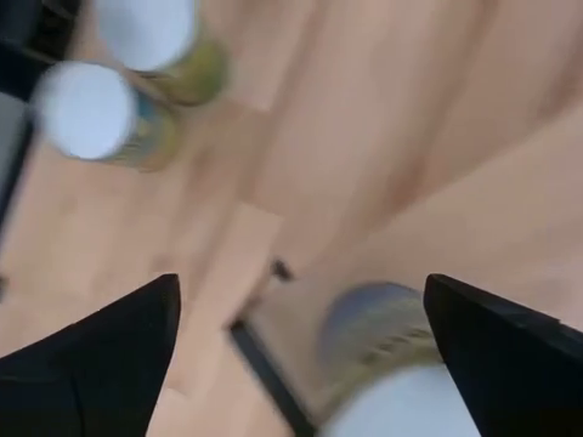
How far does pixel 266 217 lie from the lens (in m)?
0.350

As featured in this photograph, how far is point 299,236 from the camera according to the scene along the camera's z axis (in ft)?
1.146

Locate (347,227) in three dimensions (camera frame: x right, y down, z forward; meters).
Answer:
(0.049, 0.008, 0.347)

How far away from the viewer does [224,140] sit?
1.144 feet

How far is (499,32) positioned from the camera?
332 mm

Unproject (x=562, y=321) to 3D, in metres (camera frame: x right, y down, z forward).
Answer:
(0.133, 0.050, 0.198)

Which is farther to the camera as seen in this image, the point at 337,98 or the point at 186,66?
the point at 337,98

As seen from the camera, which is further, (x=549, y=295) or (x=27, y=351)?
(x=549, y=295)

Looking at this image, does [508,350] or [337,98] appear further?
[337,98]

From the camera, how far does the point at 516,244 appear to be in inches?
7.79

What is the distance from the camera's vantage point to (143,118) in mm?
272

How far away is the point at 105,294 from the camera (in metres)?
0.361

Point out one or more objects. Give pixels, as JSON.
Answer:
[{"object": "leaning can", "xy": [378, 346]}]

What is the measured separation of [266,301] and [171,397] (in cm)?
22.4

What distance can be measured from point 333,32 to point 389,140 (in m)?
0.104

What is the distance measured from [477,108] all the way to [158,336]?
0.331 meters

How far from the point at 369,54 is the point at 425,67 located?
0.048 meters

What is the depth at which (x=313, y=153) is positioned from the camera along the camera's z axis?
1.133ft
